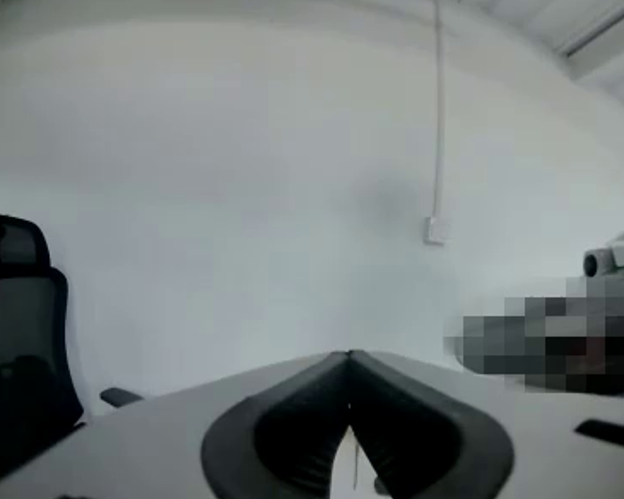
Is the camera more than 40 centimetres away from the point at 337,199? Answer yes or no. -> Yes
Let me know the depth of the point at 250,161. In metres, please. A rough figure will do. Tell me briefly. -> The point at 250,161 appears at a camera distance of 0.82 metres.
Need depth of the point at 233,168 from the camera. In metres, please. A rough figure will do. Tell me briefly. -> Along the camera's viewing axis, the point at 233,168 is 0.82 metres out.
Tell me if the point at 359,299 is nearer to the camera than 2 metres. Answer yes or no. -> Yes
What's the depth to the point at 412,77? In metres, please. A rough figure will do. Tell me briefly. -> The camera sees the point at 412,77 at a depth of 0.85 metres.
